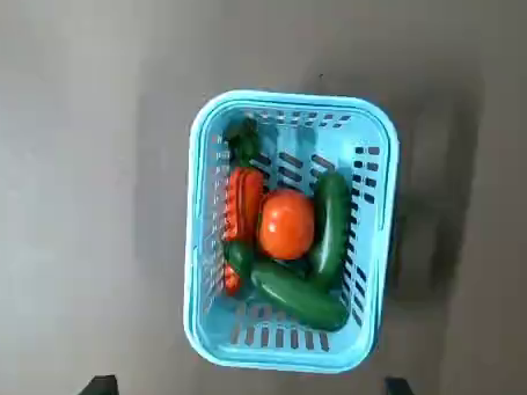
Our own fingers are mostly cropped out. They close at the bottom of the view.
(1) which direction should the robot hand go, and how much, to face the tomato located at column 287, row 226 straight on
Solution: 1.8 cm to the right, 1.1 cm up
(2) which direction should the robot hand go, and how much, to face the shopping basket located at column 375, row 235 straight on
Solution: 10.4 cm to the right, 1.0 cm up
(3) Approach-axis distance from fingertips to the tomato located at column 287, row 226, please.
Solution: 36.1 cm
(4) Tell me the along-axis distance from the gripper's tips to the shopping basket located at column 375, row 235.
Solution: 29.0 cm
